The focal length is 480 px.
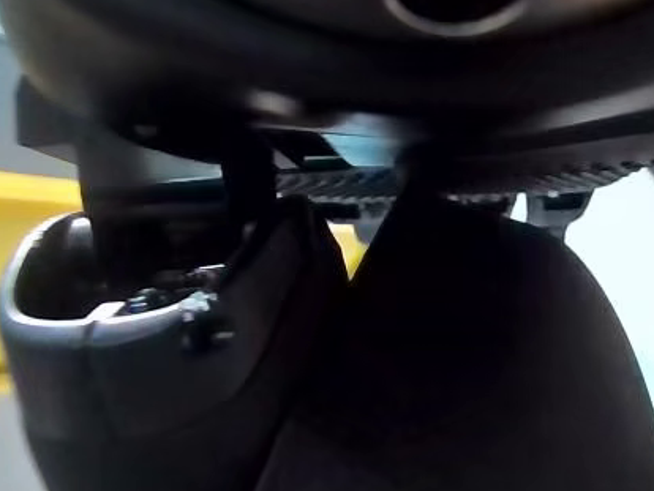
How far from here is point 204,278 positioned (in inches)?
2.33

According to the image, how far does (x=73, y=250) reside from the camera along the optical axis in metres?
0.075

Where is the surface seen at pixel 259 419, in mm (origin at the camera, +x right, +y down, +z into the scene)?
(-8, 20, 55)

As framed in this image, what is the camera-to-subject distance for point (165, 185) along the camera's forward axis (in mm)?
74

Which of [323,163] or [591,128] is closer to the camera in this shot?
[591,128]

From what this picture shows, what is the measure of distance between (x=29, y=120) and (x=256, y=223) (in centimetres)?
3.7

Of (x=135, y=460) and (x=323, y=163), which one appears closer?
(x=135, y=460)

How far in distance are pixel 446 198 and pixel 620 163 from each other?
0.090 feet

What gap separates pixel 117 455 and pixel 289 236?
0.105ft

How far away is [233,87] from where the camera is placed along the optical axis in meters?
0.059

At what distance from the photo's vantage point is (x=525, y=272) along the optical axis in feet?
0.234

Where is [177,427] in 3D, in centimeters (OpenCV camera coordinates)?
(-1.6, 1.9, 5.3)

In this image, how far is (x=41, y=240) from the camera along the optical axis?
7.5 cm

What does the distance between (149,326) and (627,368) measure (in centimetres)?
6.5

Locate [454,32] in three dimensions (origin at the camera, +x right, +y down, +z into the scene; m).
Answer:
(0.013, -0.022, 0.050)

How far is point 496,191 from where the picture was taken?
0.260 feet

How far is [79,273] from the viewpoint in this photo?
7.4 cm

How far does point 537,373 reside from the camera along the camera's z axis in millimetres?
60

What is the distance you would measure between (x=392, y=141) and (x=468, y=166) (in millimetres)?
13
